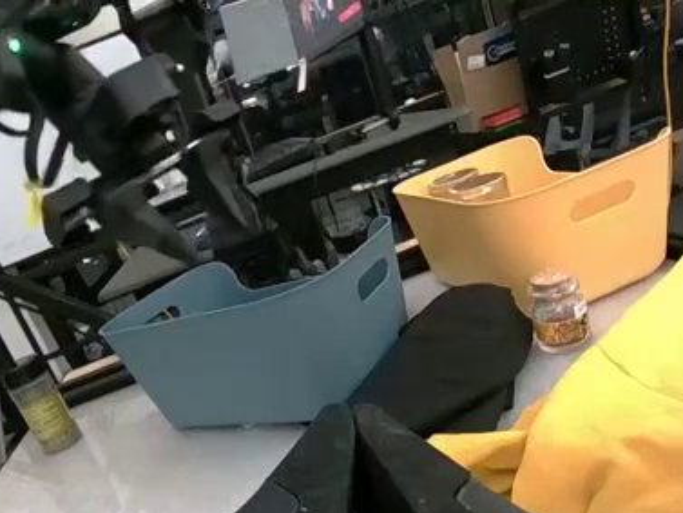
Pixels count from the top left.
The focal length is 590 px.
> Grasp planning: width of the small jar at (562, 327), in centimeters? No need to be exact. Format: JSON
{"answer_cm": 4}
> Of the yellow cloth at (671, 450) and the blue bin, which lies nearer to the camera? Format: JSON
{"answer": "yellow cloth"}
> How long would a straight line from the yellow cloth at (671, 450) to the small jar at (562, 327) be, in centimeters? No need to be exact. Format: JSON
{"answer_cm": 20}
